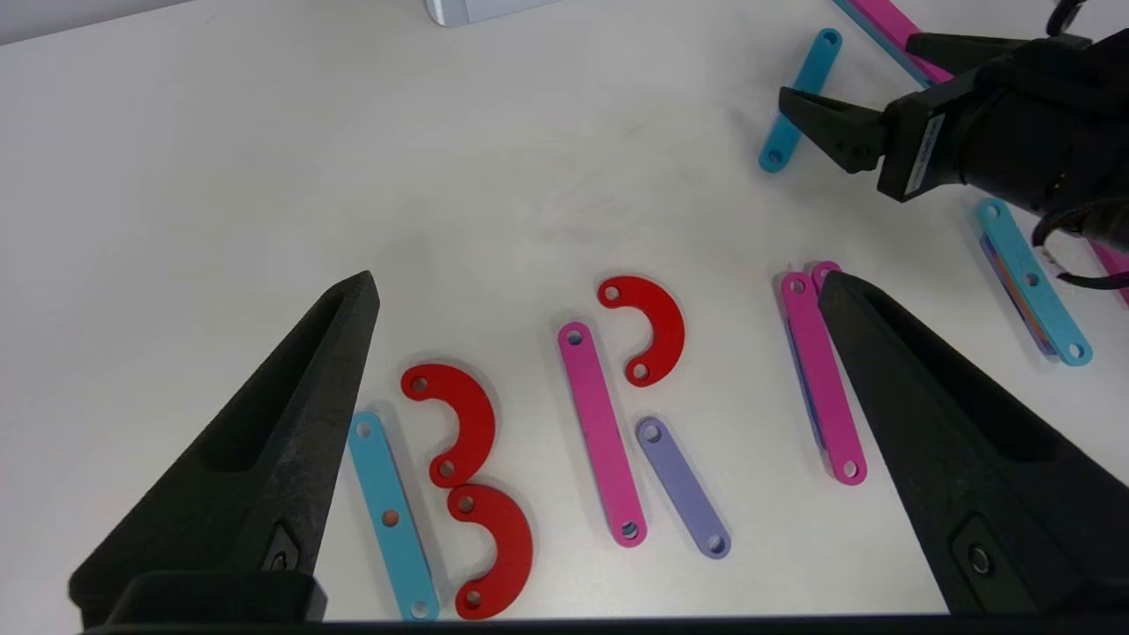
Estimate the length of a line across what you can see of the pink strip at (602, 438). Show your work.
Physical size ≈ 13.2 cm
Edge pixels: (570, 323), (633, 546)
Size in pixels = √((633 - 570)² + (546 - 323)²) = 232 px
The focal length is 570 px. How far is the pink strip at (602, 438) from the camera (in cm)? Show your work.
Depth = focal length · physical size / size in pixels = 570 · 13.2 / 232 = 32.4 cm
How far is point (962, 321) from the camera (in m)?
0.365
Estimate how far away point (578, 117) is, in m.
0.376
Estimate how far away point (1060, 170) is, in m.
0.249
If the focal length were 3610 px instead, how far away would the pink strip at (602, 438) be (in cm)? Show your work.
Depth = focal length · physical size / size in pixels = 3610 · 13.2 / 232 = 205.4 cm
